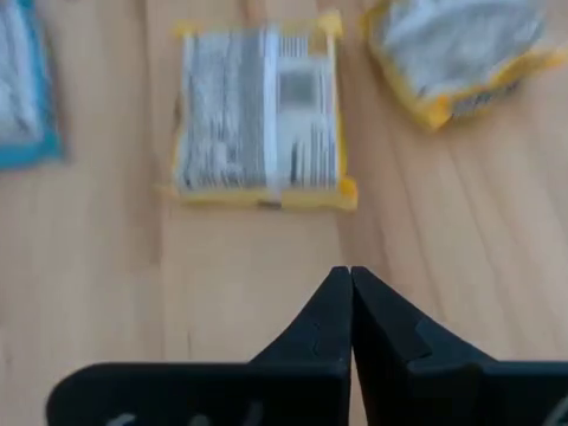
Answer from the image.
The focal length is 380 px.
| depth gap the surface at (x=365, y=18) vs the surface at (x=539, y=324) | 5.9 cm. |
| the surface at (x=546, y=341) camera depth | 21.1 cm. |
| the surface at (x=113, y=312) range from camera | 23.5 cm. |
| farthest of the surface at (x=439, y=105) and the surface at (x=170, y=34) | The surface at (x=170, y=34). |
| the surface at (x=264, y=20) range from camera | 30.7 cm. |
